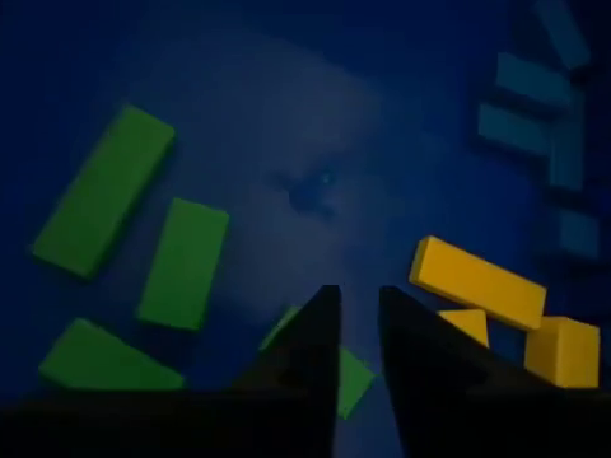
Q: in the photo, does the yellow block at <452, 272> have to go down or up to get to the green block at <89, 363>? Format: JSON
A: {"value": "down"}
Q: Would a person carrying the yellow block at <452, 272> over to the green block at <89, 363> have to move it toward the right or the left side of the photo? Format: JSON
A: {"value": "left"}
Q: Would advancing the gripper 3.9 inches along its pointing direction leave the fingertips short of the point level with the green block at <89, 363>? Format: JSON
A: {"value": false}
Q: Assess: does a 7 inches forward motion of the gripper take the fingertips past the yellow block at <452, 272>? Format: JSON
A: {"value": true}
